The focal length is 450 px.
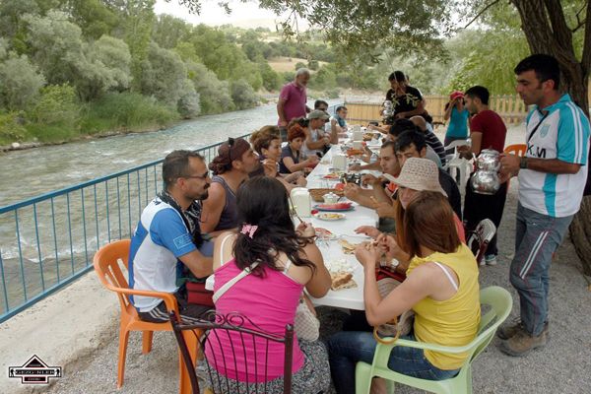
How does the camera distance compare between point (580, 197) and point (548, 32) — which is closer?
point (580, 197)

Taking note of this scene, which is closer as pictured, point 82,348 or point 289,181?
point 82,348

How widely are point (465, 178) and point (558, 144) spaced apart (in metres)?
5.53

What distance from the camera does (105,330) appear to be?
3277mm

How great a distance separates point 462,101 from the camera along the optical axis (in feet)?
24.1

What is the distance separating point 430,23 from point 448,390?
140 inches

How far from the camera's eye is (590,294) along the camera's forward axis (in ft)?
12.4

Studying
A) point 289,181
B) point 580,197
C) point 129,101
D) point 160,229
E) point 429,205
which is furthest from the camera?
point 129,101

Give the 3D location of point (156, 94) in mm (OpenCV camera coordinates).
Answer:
(-10202, -7535, 33281)

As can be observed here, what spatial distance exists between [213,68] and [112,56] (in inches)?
888

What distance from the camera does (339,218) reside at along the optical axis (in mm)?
3135

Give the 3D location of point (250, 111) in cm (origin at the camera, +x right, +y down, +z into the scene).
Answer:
(-404, -768, 4100)

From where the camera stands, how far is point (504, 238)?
17.1 feet

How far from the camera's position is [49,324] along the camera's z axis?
3.36 metres

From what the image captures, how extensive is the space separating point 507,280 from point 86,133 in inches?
1015

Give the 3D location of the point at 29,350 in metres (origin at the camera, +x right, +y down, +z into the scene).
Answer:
(-1.77, 1.02, 3.02)

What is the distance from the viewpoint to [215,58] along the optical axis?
50.8m

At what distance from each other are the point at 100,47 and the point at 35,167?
47.1 feet

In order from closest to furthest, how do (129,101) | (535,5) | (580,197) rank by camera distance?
1. (580,197)
2. (535,5)
3. (129,101)

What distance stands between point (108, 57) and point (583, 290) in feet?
101

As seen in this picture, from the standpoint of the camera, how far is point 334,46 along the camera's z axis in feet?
13.6

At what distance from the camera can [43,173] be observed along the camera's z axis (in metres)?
16.5

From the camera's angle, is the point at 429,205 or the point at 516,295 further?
the point at 516,295
